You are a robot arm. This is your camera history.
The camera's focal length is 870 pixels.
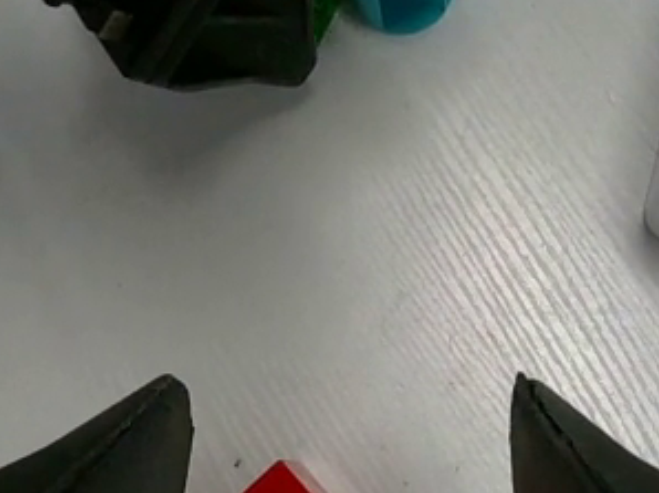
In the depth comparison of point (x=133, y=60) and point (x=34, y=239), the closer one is point (x=133, y=60).
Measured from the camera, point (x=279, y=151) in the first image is 32.0 cm away.
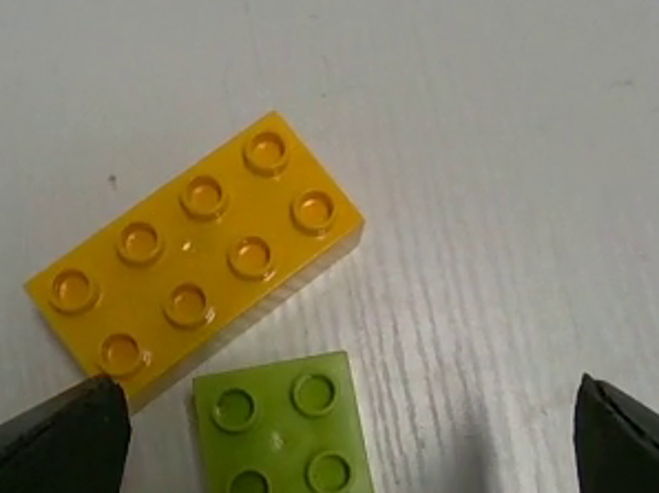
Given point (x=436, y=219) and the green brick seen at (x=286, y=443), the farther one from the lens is point (x=436, y=219).
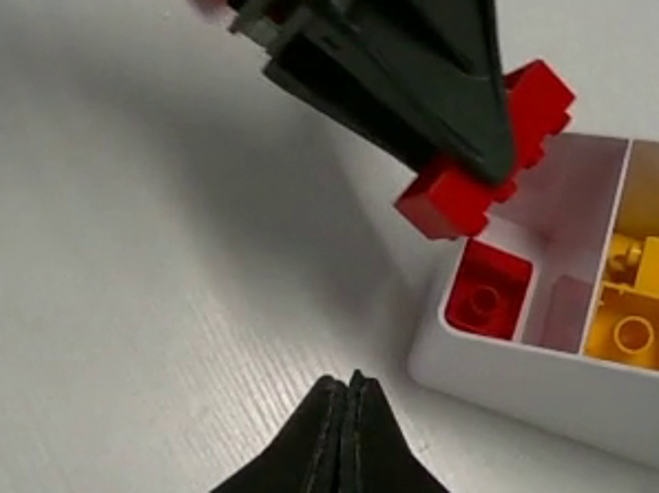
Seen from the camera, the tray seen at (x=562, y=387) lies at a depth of 31.4 cm.
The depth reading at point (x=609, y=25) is 46.3 cm.
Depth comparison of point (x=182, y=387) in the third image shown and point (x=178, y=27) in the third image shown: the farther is point (x=178, y=27) in the third image shown.
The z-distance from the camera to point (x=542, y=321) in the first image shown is 28.8 cm.
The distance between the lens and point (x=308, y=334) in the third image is 37.6 cm.
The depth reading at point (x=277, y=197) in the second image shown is 18.1 cm.
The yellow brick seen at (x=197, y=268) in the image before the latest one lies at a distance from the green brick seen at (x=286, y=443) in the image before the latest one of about 3.9 cm.
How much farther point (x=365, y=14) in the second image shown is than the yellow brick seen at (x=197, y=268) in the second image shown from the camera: 3.9 cm.
